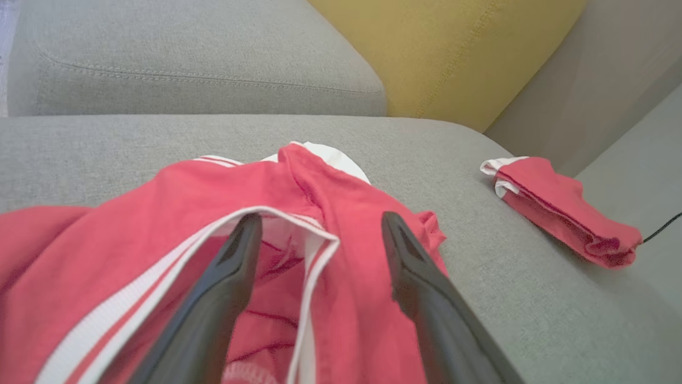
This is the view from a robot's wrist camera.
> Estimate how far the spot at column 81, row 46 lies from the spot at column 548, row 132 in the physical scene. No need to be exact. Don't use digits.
Eighty-five centimetres
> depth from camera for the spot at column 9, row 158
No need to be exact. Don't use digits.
Fifteen centimetres
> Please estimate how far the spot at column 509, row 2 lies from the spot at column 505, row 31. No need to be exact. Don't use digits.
Four centimetres
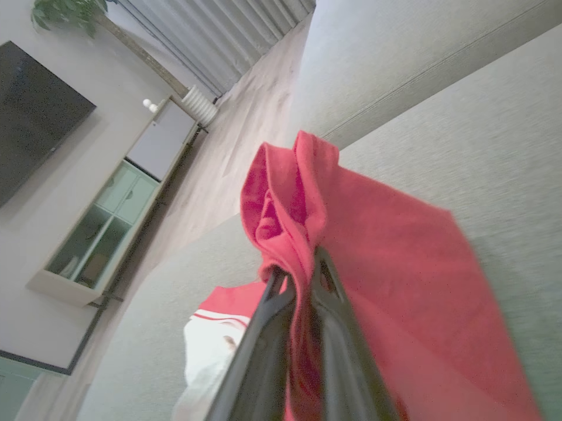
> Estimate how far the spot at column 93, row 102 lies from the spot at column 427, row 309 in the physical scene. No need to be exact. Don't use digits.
Three hundred twenty-two centimetres
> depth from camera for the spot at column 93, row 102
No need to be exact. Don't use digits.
Two hundred sixty-eight centimetres
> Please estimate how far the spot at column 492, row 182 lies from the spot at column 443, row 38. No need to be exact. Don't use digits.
Thirty-three centimetres
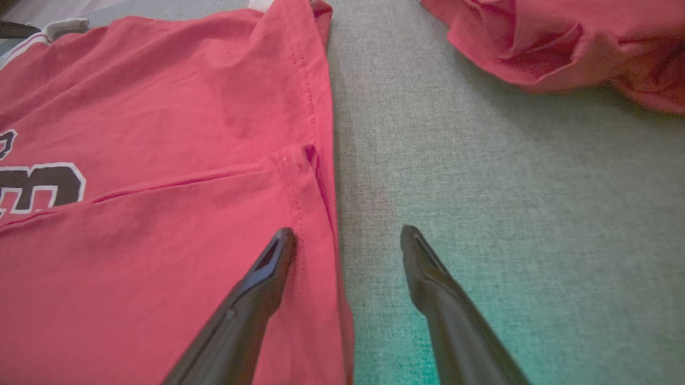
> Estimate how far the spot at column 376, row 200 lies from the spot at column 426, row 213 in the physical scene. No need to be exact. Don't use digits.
Two centimetres
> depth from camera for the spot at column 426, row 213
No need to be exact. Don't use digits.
Eleven centimetres
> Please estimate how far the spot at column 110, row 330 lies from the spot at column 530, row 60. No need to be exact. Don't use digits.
Twenty-one centimetres
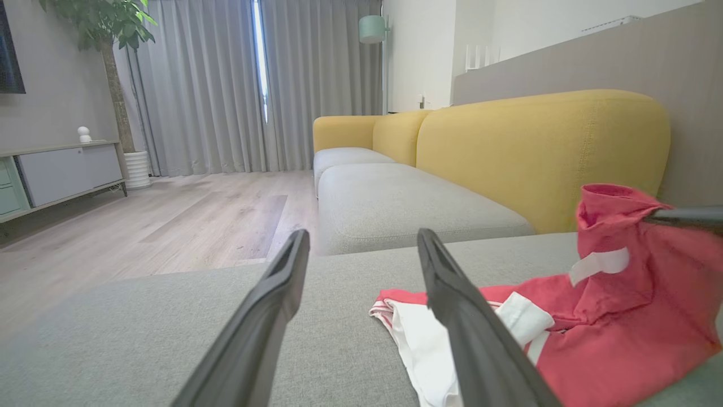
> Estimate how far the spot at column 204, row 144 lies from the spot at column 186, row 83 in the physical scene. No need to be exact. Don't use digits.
Seventy-one centimetres
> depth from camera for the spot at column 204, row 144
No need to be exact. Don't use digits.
Three hundred thirty-nine centimetres
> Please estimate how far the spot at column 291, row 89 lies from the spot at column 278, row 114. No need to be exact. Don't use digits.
Thirty-four centimetres
